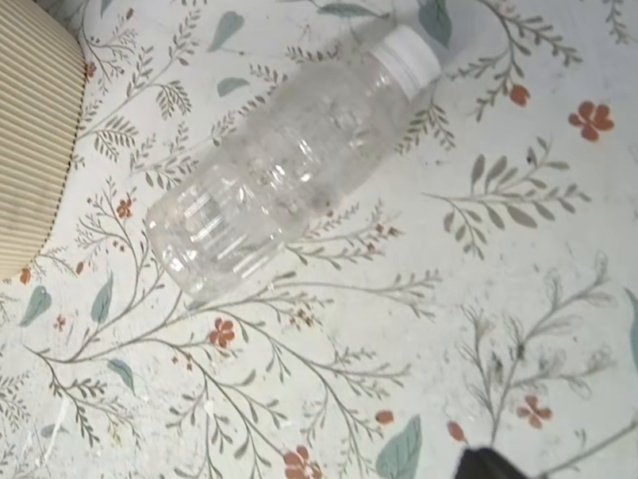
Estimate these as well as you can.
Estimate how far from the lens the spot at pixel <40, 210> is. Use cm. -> Roughly 34.1 centimetres.
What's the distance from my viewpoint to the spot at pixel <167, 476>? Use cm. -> The camera is 30.7 centimetres from the spot at pixel <167, 476>.
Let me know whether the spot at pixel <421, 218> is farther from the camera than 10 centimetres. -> Yes.
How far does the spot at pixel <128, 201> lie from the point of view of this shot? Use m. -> 0.343 metres from the camera.
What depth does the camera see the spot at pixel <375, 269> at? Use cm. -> About 29.1 centimetres.
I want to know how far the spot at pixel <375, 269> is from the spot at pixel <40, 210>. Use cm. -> About 22.7 centimetres, straight-line.
